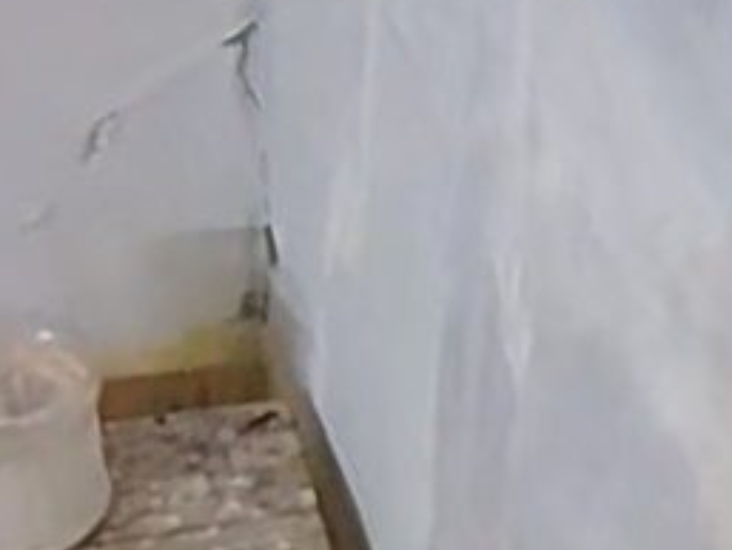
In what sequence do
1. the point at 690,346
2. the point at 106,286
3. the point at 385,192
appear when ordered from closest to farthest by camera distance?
the point at 690,346, the point at 385,192, the point at 106,286

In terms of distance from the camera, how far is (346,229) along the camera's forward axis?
1.389 metres

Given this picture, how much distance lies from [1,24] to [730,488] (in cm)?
80.8

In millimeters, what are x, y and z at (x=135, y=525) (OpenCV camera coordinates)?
(-186, 203, 1448)

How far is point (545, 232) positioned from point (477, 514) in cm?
27.1

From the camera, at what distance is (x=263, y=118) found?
1547mm

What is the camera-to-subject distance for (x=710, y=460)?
2.586 ft

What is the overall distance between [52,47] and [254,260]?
30.7 centimetres

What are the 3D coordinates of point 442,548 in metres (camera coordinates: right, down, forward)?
(0.053, 0.191, 1.273)

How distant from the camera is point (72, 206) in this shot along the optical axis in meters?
1.570

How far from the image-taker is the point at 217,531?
1.444 m

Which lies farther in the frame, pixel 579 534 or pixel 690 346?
pixel 579 534

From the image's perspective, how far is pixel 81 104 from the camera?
148.1 centimetres

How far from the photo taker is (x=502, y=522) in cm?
113.6

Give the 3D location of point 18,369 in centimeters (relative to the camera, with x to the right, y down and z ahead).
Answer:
(-28.3, 7.7, 145.3)

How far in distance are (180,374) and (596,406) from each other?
0.793 m

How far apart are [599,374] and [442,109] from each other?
0.282 meters

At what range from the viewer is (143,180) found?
1560 millimetres

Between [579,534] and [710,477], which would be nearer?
[710,477]

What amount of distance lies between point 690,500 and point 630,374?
0.069m

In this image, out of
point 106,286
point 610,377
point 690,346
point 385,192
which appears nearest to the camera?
point 690,346

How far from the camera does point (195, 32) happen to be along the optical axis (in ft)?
4.747
